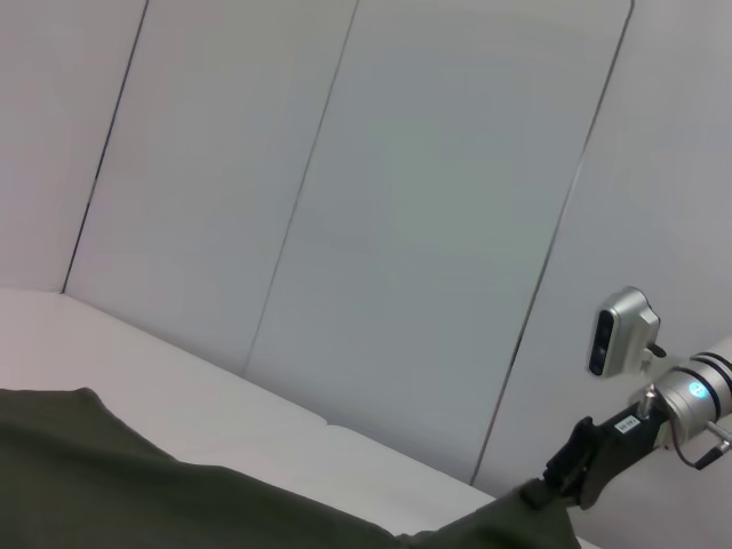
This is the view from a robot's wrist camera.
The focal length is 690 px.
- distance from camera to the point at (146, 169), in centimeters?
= 113.0
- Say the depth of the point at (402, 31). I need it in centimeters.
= 98.2
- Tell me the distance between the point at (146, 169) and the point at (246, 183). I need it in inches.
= 7.3
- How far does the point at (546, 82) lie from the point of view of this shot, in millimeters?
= 898
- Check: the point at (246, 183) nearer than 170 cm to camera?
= yes
